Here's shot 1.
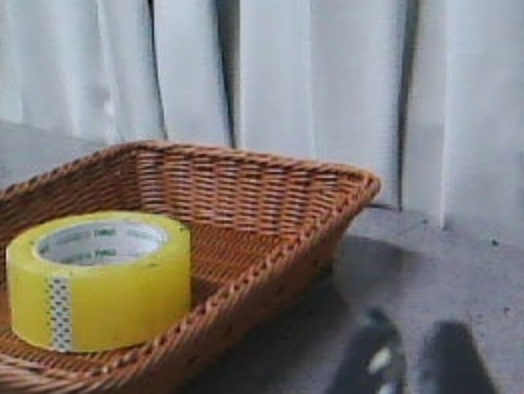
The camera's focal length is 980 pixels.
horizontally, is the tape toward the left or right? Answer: left
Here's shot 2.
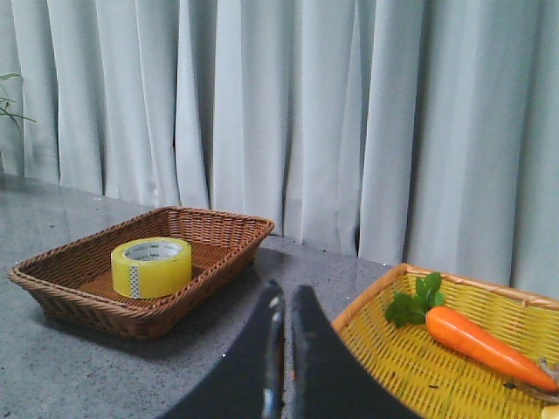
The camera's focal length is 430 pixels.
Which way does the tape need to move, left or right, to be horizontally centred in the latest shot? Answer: right
